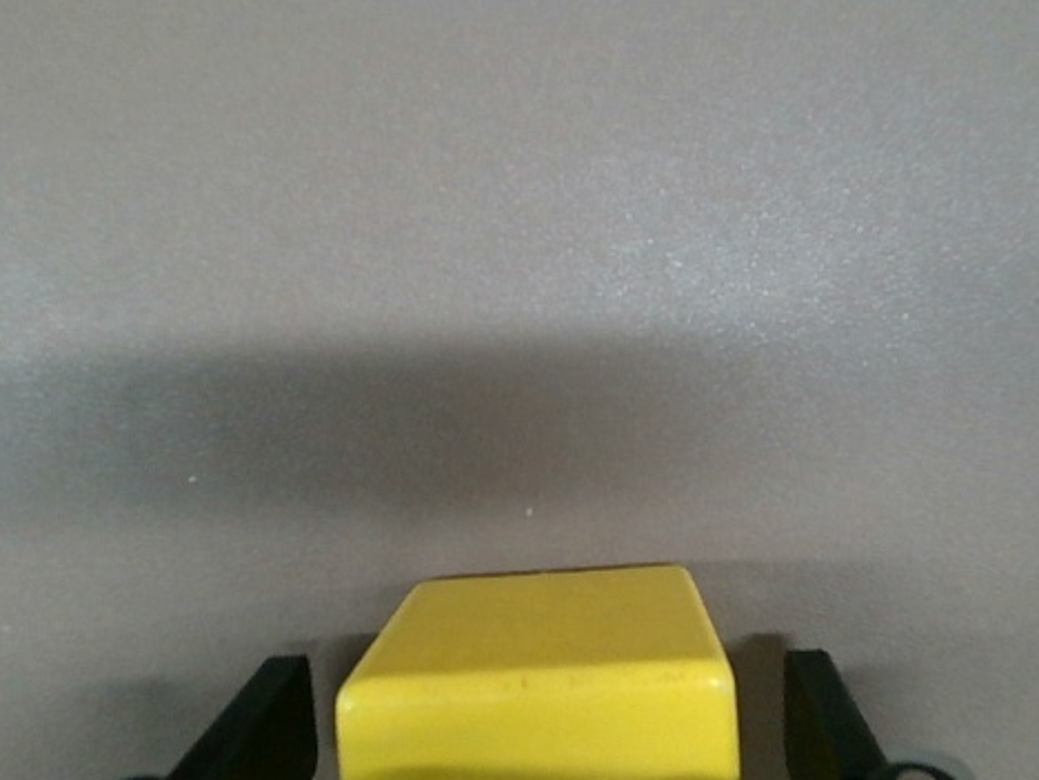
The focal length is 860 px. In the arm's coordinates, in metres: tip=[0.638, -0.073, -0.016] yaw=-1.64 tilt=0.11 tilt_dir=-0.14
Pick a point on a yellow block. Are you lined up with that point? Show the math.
Yellow block: at (540, 745)
Spot straight below the gripper: (550, 683)
Gap right in the picture ≈ 0.001 m
Gap up in the picture ≈ 0.013 m, ignoring height (the point only appears below the landing spot because of the viewpoint)
Picture right, in the arm's axes = (cos(yaw), sin(yaw)) = (cos(-1.64), sin(-1.64)) = (-0.069, -0.998)
Picture up, in the arm's axes = (-sin(yaw), cos(yaw)) = (0.998, -0.069)
Move = gap right × picture right + gap up × picture up = 0.001 × (-0.069, -0.998) + 0.013 × (0.998, -0.069) = (0.013, -0.002) m
New position = tip + move = (0.638, -0.073) + (0.013, -0.002) = (0.651, -0.075) m
Distance to move = √(0.013² + (-0.002)²) = 0.013 m
Lined up (within 0.02 m)? 0.013 < 0.02, so yes
